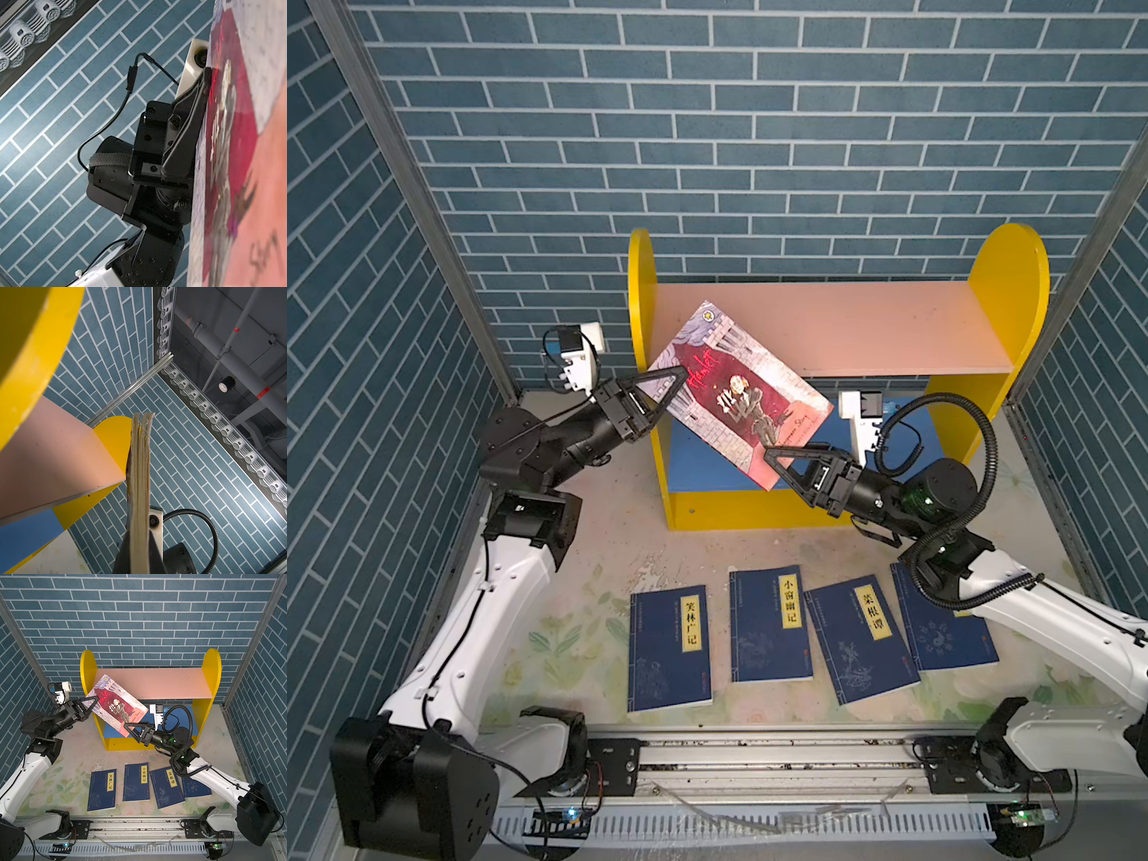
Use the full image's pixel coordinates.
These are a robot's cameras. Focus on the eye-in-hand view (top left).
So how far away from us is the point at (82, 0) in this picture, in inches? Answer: 27.7
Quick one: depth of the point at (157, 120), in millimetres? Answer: 237
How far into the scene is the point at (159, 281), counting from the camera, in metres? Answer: 0.304
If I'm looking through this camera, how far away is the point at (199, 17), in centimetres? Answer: 65.5
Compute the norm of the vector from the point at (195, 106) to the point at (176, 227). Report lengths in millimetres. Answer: 156
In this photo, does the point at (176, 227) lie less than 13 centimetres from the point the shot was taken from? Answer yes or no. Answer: No.
